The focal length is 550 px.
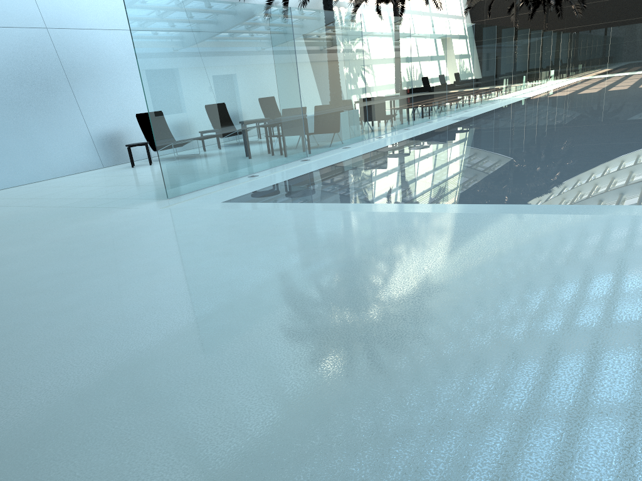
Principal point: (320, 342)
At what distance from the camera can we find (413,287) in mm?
3647

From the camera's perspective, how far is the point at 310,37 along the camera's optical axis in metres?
10.6

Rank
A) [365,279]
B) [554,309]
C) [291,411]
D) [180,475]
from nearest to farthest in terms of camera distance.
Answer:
[180,475] < [291,411] < [554,309] < [365,279]

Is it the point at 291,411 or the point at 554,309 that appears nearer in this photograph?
the point at 291,411

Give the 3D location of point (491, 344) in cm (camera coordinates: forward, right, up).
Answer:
(278, 87, -1)

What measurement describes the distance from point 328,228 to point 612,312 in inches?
119

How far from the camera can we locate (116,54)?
14399 millimetres

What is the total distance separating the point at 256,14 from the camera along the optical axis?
9.24 m

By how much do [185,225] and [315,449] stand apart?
479 cm

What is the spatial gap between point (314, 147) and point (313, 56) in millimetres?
1713

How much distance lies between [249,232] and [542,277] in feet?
10.2

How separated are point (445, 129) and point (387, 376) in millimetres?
12934

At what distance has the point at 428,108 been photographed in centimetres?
1615

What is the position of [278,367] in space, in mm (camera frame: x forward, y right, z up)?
(2798, -217, -129)

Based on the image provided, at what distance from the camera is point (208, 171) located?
8775 millimetres

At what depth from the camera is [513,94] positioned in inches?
950

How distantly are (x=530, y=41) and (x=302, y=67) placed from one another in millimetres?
20116

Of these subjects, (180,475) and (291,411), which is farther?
(291,411)

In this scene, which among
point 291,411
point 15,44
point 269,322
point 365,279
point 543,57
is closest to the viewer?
point 291,411

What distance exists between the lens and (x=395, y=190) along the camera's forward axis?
23.3ft

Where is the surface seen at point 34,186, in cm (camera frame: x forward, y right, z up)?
(1174, -615, 335)

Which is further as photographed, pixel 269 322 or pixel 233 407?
pixel 269 322

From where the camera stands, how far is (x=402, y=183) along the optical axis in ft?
24.5
